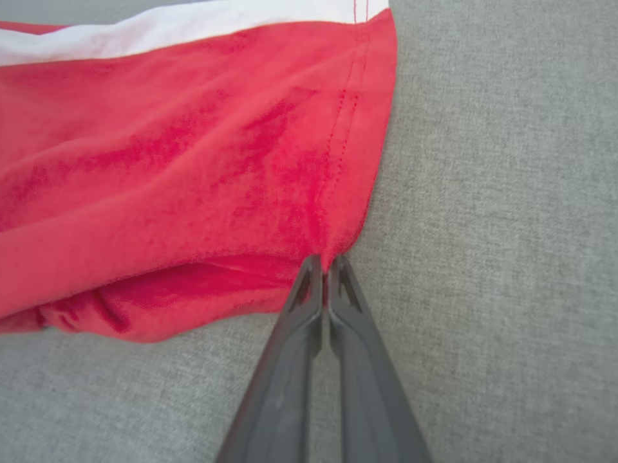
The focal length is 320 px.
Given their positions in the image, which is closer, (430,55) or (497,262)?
(497,262)

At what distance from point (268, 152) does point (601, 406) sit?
12.6 centimetres

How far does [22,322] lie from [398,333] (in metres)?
0.133

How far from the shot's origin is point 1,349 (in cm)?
12.0

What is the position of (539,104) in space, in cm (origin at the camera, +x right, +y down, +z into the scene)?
(9.0, -5.0, 11.6)

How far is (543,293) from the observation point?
88 mm

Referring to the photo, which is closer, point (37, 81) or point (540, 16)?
point (540, 16)

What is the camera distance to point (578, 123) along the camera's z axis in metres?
0.109

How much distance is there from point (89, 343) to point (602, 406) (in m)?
0.157

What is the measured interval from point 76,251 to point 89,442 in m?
0.060

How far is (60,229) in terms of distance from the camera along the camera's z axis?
0.370 ft

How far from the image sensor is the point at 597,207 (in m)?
0.095

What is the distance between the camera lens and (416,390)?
86mm

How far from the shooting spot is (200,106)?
13.2cm

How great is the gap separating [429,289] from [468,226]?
0.025 m

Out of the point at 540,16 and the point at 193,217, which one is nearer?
the point at 193,217

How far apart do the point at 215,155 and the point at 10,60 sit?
150mm

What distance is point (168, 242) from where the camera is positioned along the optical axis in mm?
108

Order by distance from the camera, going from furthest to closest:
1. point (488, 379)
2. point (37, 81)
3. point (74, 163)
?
point (37, 81)
point (74, 163)
point (488, 379)

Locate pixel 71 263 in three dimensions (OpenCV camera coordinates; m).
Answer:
(-0.076, 0.011, 0.107)

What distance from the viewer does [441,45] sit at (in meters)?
0.140

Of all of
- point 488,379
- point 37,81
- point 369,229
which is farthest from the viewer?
point 37,81

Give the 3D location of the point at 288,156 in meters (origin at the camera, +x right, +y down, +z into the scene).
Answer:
(-0.007, -0.027, 0.116)
